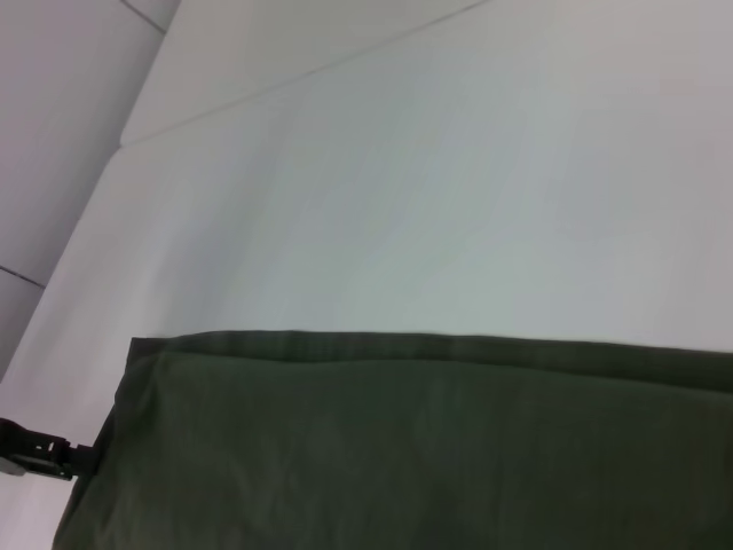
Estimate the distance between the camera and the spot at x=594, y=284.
12.7 inches.

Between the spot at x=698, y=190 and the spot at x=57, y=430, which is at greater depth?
The spot at x=57, y=430.

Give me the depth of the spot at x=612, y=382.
11.2 inches.

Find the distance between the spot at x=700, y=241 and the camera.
11.7 inches.

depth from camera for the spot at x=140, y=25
40.4 inches.

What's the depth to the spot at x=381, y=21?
23.0 inches.

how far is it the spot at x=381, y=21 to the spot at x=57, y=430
18.9 inches.

